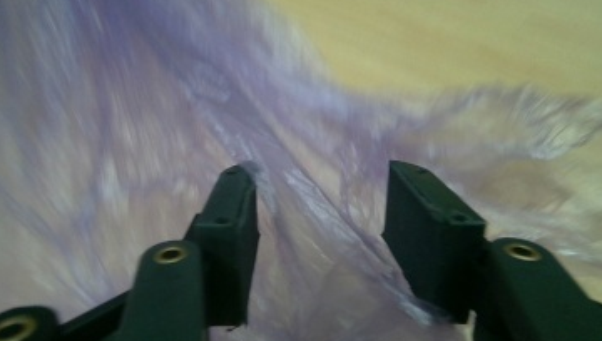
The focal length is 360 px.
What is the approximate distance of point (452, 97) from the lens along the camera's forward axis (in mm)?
197

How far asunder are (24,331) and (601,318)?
0.084 m

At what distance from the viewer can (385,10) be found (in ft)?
0.810

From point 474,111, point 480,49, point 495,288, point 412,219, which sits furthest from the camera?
point 480,49

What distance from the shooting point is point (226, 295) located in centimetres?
7.5

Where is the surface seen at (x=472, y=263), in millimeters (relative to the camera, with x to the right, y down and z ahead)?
(34, 18, 74)

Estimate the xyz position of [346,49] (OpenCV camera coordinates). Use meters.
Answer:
(0.027, -0.073, 0.217)

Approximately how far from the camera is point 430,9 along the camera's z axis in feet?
0.825

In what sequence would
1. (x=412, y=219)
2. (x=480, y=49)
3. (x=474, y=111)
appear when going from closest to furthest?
(x=412, y=219), (x=474, y=111), (x=480, y=49)

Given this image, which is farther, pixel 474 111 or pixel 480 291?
pixel 474 111

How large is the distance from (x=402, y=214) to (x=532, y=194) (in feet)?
0.376

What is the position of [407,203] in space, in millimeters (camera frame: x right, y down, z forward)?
(26, 8, 89)

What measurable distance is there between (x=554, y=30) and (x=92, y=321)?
0.300m

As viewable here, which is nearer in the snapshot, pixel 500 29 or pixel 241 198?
pixel 241 198

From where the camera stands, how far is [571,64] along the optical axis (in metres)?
0.222

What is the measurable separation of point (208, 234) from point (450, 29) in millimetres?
229

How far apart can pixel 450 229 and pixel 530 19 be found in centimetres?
25.1

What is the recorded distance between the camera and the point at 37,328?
5.4cm

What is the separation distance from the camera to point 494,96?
20.0 cm

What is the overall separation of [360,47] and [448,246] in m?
0.171

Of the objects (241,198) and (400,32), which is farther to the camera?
(400,32)

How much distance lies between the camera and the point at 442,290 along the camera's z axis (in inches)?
3.01

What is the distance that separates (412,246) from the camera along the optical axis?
86 millimetres
